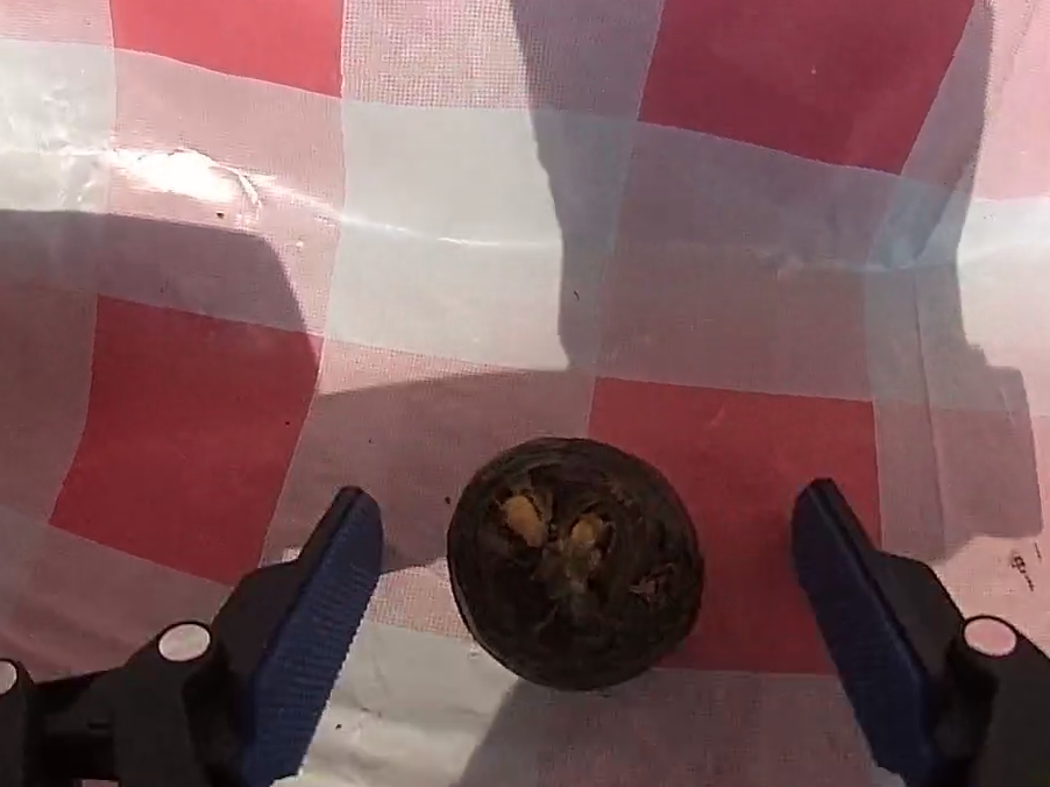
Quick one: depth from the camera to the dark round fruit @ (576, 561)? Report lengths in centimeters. 9.7 centimeters
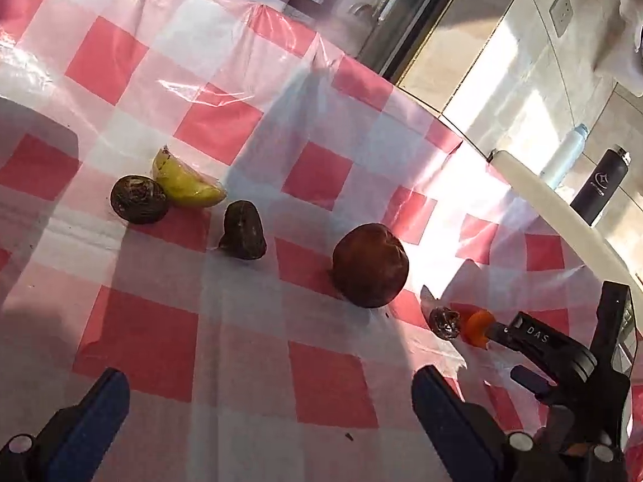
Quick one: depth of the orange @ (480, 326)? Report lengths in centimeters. 32.4 centimeters
